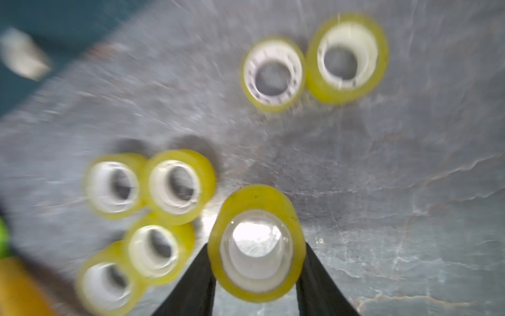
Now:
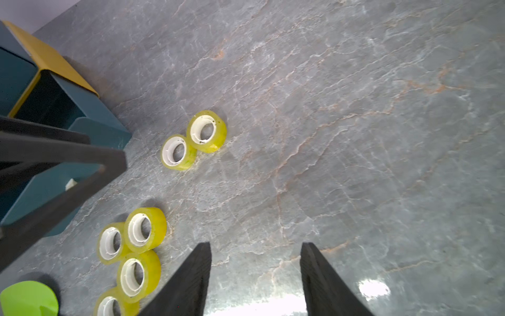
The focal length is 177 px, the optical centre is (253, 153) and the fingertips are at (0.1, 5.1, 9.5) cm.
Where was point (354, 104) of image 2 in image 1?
out of view
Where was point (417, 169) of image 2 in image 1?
out of view
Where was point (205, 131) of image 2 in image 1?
[328, 57]
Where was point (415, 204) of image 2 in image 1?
out of view
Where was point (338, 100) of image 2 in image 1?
out of view
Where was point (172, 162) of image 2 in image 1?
[258, 92]
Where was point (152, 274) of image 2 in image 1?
[186, 254]
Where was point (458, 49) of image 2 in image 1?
out of view
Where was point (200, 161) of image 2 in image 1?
[302, 110]
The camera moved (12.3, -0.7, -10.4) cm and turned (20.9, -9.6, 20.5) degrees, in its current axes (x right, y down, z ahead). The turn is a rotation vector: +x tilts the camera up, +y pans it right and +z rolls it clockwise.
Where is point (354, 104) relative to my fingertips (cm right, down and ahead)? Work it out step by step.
Match in image 1: out of view, so can't triangulate
Depth: about 19.5 cm
Right of the camera: about 11.2 cm
Down from the camera: about -5.1 cm
Offset = (right, down, depth) - fingertips = (11.2, -5.1, 19.5) - (0.1, 5.1, 9.5) = (11.1, -10.2, 10.0) cm
Would closing now pinch that exact spot? no
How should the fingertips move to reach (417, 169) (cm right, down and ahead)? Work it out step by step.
Match in image 1: out of view, so can't triangulate
Depth: about 16.8 cm
Right of the camera = (x - centre x) * depth / focal length = (417 - 253) * 16.8 / 177 = 15.6 cm
Down from the camera = (y - centre y) * depth / focal length = (169 - 153) * 16.8 / 177 = 1.5 cm
Offset = (right, down, depth) - fingertips = (15.6, 1.5, 16.8) - (0.1, 5.1, 9.5) = (15.5, -3.6, 7.3) cm
Would closing now pinch that exact spot? no
